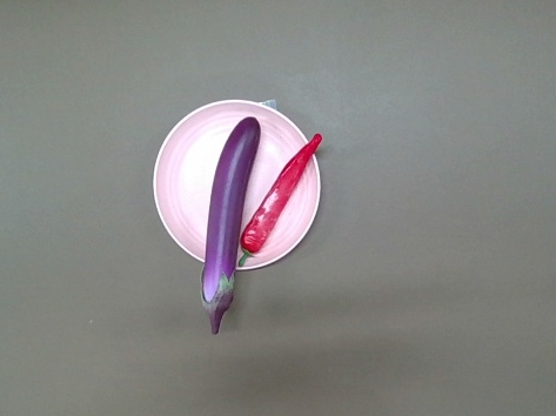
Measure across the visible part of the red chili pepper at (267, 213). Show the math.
Physical span ~ 17.7 cm
Endpoints: (238, 262), (315, 134)
Apparent span = sqrt((315 - 238)**2 + (262 - 134)**2) = 149 px
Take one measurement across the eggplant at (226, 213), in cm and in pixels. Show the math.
Physical span ~ 23.8 cm
Endpoints: (209, 319), (242, 120)
Apparent span = sqrt((242 - 209)**2 + (319 - 120)**2) = 202 px
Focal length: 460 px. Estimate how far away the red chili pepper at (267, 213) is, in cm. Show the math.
Depth = focal length * physical span / apparent span = 460 * 17.7 / 149 = 54.6 cm
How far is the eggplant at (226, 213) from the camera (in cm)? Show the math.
Depth = focal length * physical span / apparent span = 460 * 23.8 / 202 = 54.2 cm
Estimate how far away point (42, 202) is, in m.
0.57
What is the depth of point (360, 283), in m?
0.58
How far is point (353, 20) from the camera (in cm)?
52.8
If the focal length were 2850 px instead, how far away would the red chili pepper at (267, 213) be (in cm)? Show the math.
Depth = focal length * physical span / apparent span = 2850 * 17.7 / 149 = 338.6 cm
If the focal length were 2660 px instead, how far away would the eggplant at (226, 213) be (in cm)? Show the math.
Depth = focal length * physical span / apparent span = 2660 * 23.8 / 202 = 313.4 cm
